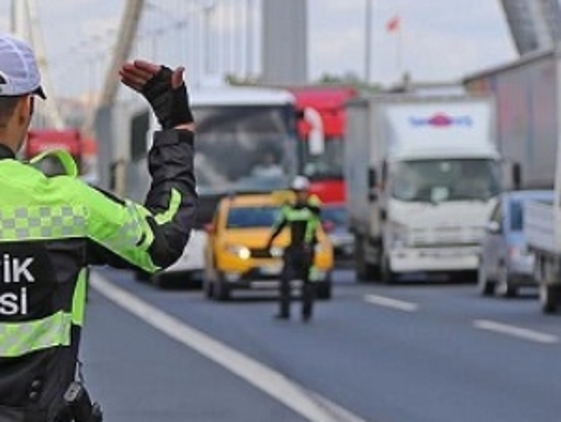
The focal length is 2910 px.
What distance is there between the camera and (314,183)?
59499 millimetres

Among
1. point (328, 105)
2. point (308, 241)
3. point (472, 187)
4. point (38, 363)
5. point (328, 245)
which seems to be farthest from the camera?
point (328, 105)

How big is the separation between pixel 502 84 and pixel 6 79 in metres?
45.8

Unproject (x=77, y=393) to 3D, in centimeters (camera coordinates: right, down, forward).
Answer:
(-42, 38, 608)

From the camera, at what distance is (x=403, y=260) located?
156 ft

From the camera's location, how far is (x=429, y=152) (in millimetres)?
47971

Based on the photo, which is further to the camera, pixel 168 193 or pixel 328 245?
pixel 328 245

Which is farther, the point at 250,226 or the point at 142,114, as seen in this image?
the point at 142,114

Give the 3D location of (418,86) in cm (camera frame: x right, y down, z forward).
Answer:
(280, -252, 5928)

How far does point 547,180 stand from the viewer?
4652cm

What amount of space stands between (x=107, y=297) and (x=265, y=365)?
20665 millimetres

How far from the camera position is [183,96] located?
254 inches

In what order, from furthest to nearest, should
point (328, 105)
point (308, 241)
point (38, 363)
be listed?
point (328, 105) → point (308, 241) → point (38, 363)

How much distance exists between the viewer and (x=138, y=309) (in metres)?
38.7

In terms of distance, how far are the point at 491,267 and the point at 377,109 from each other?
852 centimetres

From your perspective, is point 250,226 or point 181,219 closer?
point 181,219

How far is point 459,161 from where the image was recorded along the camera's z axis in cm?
4783

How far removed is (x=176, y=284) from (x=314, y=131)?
16.9 feet

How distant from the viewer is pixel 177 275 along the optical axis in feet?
158

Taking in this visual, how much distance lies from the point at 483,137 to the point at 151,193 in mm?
42607

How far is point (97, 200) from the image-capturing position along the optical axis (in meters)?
6.17

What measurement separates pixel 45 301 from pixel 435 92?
1838 inches

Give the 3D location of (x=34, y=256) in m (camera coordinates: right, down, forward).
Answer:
(-0.52, 0.10, 6.10)
